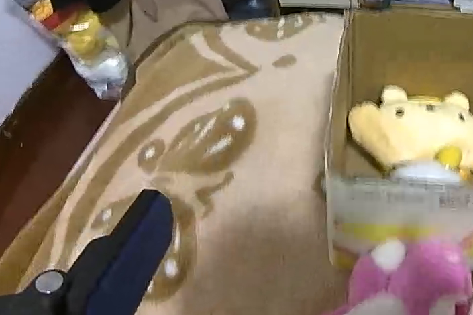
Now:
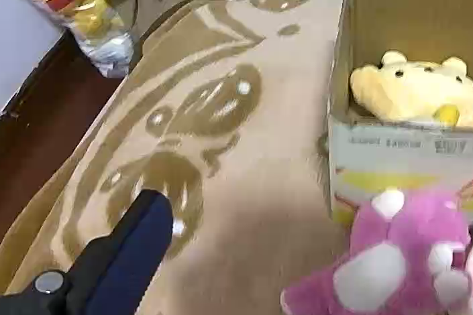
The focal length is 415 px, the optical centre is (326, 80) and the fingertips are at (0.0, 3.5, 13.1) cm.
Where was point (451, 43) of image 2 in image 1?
[453, 77]
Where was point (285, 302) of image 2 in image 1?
out of view
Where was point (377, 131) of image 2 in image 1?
[378, 187]
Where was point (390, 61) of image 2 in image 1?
[390, 98]
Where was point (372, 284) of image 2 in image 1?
out of view
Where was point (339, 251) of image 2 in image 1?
[337, 301]
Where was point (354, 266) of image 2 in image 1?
out of view
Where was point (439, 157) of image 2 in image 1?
[442, 212]
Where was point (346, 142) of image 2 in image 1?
[345, 197]
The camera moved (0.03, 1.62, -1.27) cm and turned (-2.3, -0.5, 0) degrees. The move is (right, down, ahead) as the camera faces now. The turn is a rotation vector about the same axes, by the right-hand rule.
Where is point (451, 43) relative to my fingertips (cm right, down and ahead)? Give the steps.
Same point in image 1: (453, 77)
Lens distortion: too large to triangulate
Estimated depth ≈ 32.5 cm
Right of the camera ≈ 10.1 cm
Down from the camera ≈ -3.1 cm
Offset = (right, down, depth) - fingertips = (10.1, -3.1, 32.5) - (0.0, 3.5, 13.1) = (10.1, -6.6, 19.4) cm
Would closing now pinch that exact spot? no
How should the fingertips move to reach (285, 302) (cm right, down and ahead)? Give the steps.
Same point in image 1: out of view, so can't triangulate
Estimated depth ≈ 21.4 cm
Right of the camera ≈ -2.4 cm
Down from the camera ≈ 12.8 cm
Offset = (right, down, depth) - fingertips = (-2.4, 12.8, 21.4) - (0.0, 3.5, 13.1) = (-2.4, 9.3, 8.3) cm
Would closing now pinch that exact spot? no
